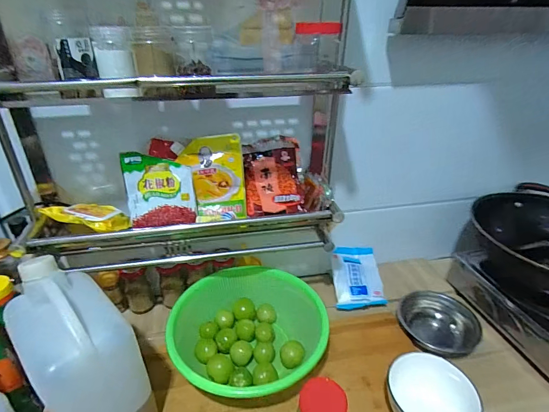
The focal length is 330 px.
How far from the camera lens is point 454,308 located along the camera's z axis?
28.32 inches

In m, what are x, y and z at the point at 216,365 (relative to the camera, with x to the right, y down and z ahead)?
(-0.105, 0.287, 0.602)

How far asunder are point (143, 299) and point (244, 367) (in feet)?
1.00

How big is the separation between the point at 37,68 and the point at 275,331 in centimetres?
65.7

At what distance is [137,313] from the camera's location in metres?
0.77

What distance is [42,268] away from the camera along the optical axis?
1.544 ft

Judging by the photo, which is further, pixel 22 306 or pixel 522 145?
pixel 522 145

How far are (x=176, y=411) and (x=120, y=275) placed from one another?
30.2 centimetres

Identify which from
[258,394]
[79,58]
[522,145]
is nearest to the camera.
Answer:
[79,58]

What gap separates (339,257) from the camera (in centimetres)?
84.3

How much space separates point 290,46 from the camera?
1.998ft

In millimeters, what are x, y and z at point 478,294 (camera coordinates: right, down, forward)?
(470, 203, 771)

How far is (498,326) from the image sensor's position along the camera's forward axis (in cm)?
71.9

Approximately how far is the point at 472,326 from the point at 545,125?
3.353 ft

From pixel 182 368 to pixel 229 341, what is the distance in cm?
12.6

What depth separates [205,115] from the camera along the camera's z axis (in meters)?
0.64

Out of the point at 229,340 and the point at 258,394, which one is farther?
the point at 229,340

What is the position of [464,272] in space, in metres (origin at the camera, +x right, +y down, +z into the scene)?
(0.458, 0.159, 0.805)

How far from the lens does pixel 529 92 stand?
130.9cm

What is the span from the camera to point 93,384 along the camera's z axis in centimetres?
42.5

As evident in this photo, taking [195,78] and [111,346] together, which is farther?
[195,78]

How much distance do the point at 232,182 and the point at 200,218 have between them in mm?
91

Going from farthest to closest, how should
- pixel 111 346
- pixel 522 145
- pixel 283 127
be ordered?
pixel 522 145 → pixel 283 127 → pixel 111 346
